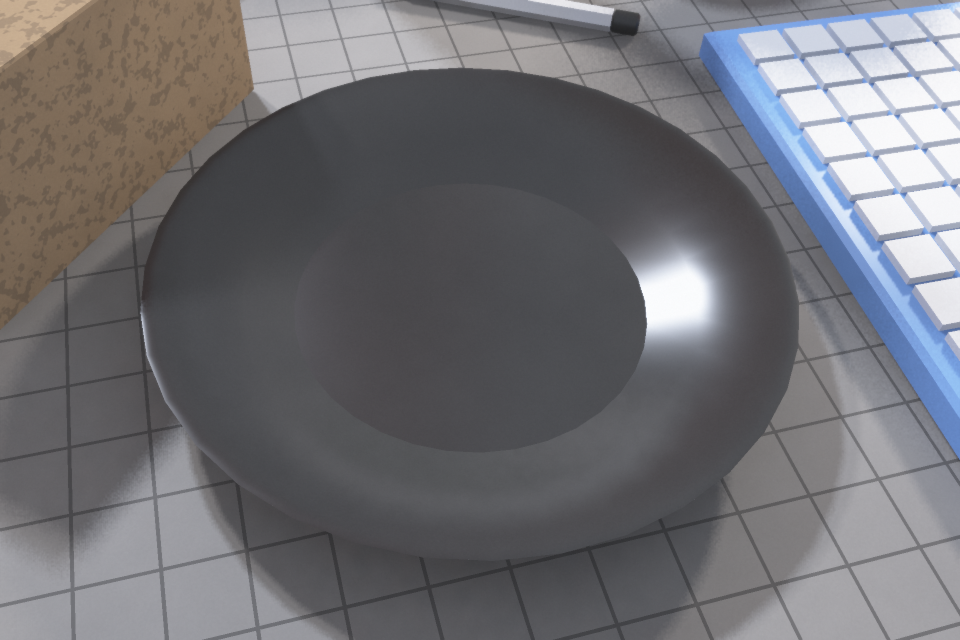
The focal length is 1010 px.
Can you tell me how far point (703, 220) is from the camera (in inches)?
12.78

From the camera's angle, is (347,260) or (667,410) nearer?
(667,410)

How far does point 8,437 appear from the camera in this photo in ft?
0.92

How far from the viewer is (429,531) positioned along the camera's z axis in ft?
0.80

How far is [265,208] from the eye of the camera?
32.4cm

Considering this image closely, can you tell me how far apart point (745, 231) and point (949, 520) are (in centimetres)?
10.3

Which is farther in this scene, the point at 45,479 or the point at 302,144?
the point at 302,144

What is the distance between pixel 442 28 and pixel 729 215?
0.16 metres

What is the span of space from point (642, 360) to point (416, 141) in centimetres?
11.4

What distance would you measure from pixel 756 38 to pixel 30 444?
0.29m

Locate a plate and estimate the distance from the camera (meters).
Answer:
[470,314], 0.310 meters

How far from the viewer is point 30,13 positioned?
28.3cm

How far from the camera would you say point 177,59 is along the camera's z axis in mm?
333

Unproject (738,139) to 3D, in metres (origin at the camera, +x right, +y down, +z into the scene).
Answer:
(0.096, -0.067, 0.375)

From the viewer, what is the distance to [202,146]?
14.20 inches

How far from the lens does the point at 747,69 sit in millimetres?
380

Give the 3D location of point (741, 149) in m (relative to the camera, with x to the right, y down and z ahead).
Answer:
(0.096, -0.063, 0.372)

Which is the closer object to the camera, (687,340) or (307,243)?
(687,340)
